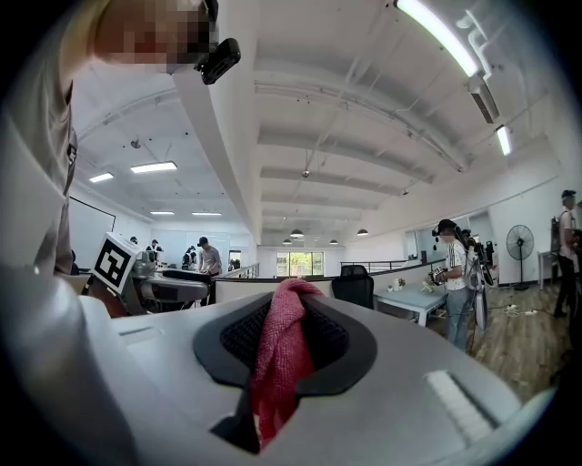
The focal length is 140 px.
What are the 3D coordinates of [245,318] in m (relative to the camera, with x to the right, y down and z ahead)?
(-0.025, 0.051, 0.068)

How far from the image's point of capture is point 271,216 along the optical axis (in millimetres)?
6202

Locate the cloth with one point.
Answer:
(275, 359)

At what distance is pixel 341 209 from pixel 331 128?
4457mm

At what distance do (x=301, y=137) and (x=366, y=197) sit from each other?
413.9 centimetres

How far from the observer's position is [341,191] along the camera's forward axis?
196.73 inches

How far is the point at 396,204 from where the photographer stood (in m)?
4.899

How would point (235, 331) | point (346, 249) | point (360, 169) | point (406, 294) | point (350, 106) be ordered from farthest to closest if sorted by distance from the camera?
point (346, 249), point (360, 169), point (350, 106), point (406, 294), point (235, 331)

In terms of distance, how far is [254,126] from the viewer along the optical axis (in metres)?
2.130

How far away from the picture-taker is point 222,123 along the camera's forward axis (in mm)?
909

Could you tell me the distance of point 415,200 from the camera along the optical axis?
410.5cm

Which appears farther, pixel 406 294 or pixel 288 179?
pixel 288 179

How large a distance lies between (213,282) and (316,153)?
3.352m

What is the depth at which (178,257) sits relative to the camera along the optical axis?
15.820ft

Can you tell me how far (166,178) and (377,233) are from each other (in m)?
8.593

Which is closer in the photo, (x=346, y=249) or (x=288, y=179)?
(x=288, y=179)

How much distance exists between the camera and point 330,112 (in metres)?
2.002

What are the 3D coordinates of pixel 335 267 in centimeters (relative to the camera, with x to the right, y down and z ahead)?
(220.0, 188.3, 632.3)
